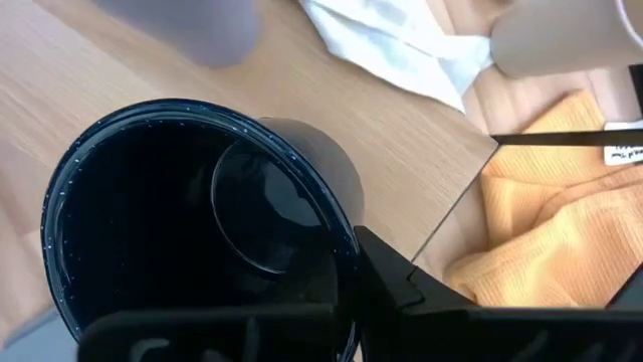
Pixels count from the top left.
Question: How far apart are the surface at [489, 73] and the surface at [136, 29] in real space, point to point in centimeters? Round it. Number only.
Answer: 27

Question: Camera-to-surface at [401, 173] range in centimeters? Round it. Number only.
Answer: 23

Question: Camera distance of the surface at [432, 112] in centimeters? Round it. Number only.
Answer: 23

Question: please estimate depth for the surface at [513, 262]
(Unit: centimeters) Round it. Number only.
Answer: 25

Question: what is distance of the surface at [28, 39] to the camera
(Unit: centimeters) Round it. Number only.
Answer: 21

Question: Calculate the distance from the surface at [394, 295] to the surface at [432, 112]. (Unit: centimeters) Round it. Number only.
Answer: 19

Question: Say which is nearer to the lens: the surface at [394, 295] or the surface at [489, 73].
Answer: surface at [394, 295]

